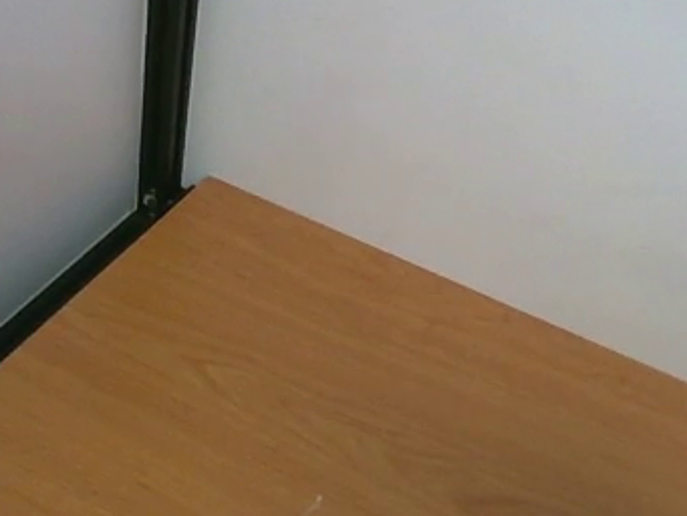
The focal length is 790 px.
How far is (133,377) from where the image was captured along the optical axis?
0.534 metres

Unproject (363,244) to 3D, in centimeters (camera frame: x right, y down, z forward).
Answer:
(1.8, -1.2, 69.4)

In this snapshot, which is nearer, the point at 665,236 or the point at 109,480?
the point at 109,480

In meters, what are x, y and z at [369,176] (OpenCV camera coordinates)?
(0.022, -0.068, 0.655)

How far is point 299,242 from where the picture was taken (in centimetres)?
67.7

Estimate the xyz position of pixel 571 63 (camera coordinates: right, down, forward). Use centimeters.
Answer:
(15.8, -13.5, 54.1)

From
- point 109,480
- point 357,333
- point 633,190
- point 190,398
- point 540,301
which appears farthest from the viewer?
point 540,301

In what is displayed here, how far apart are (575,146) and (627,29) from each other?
0.092m

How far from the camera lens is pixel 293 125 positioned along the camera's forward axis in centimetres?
65.9

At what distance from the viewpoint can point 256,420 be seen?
1.735 feet

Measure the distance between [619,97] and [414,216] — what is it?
194mm

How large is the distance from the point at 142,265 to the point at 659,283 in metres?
0.401

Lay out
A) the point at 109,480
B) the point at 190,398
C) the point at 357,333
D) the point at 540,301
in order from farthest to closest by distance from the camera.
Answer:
the point at 540,301 → the point at 357,333 → the point at 190,398 → the point at 109,480

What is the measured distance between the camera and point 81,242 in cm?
67.2

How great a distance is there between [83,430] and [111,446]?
2.1 cm

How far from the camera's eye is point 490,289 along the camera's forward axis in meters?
0.667

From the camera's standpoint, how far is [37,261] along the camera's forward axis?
0.621 metres

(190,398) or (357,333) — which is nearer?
(190,398)

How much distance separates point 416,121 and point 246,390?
9.48 inches

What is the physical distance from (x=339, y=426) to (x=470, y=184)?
217mm

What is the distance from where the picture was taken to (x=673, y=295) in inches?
23.71

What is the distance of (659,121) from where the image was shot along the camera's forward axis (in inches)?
21.19

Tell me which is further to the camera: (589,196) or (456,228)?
(456,228)
